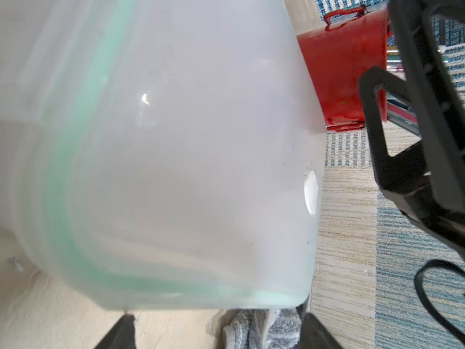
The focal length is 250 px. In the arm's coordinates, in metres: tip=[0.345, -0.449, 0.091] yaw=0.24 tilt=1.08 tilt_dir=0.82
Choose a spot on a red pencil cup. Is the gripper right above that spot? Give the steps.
Red pencil cup: at (343, 74)
Going straight down, the gripper lands at: (111, 287)
Offset right in the image ≈ 0.158 m
Offset up in the image ≈ 0.140 m
Image right, in the arm's axes = (cos(yaw), sin(yaw)) = (cos(0.24), sin(0.24)) = (0.971, 0.238)
Image up, in the arm's axes = (-sin(yaw), cos(yaw)) = (-0.238, 0.971)
Move = offset right × image right + offset up × image up = 0.158 × (0.971, 0.238) + 0.140 × (-0.238, 0.971) = (0.120, 0.174) m
New position = tip + move = (0.345, -0.449) + (0.120, 0.174) = (0.465, -0.275) m
Length of the move = √(0.120² + 0.174²) = 0.211 m
Lined up (within 0.02 m)? 0.211 ≥ 0.02, so no
